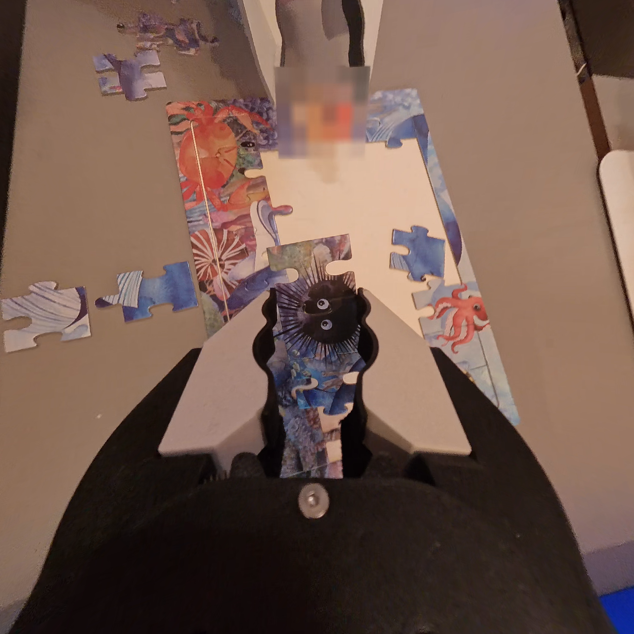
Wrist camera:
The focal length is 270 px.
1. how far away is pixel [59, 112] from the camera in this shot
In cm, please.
19.4 centimetres
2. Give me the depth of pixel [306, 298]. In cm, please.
15.4 centimetres
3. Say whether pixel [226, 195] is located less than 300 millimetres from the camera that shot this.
yes
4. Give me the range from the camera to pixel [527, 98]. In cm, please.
26.5 centimetres
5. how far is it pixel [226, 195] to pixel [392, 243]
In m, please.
0.136 metres
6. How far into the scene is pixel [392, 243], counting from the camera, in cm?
21.8 centimetres
